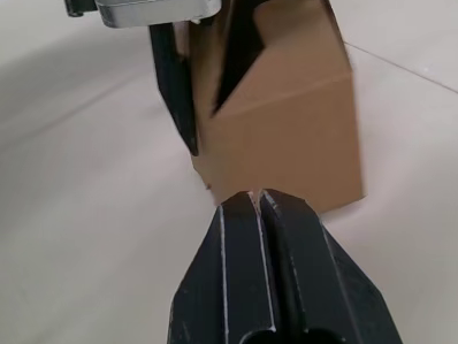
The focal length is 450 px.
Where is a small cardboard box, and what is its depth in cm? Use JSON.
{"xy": [271, 68], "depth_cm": 16.6}
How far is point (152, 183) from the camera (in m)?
0.24
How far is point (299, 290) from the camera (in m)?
0.06
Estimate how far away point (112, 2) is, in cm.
14.1
